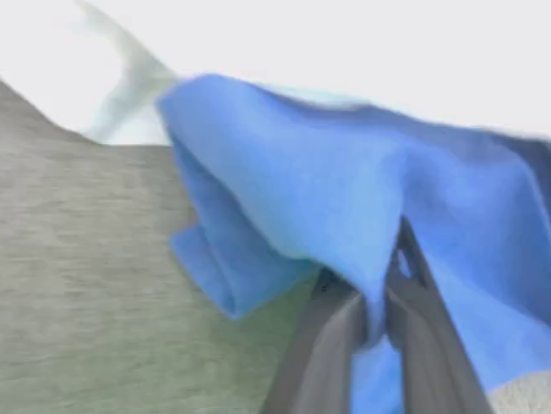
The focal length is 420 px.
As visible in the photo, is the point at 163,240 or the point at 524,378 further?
the point at 524,378

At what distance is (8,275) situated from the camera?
127mm

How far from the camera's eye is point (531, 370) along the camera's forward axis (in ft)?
0.548

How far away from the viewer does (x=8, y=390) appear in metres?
0.120

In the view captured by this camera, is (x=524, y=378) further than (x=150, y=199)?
Yes

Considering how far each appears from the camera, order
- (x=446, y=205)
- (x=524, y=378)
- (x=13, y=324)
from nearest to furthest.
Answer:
(x=13, y=324) < (x=446, y=205) < (x=524, y=378)

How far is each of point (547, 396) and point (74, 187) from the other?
209mm

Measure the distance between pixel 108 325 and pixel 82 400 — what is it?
2.0 centimetres

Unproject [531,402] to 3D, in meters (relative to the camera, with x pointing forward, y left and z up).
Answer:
(0.169, -0.114, -0.089)

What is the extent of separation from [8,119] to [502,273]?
0.591 feet

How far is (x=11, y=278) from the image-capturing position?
0.127 m

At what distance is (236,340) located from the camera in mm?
139

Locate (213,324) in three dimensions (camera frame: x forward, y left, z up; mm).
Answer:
(138, 19, -37)

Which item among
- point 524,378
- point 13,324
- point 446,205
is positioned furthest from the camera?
point 524,378

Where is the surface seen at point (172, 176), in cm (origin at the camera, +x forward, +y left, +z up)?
(14.6, 3.3, 1.0)

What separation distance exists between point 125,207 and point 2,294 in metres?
0.038

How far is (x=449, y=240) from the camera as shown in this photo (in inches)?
6.13

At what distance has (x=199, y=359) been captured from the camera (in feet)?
0.441

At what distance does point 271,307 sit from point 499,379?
3.97 inches

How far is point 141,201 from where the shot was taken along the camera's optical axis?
0.462ft

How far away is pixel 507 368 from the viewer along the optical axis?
16.1cm
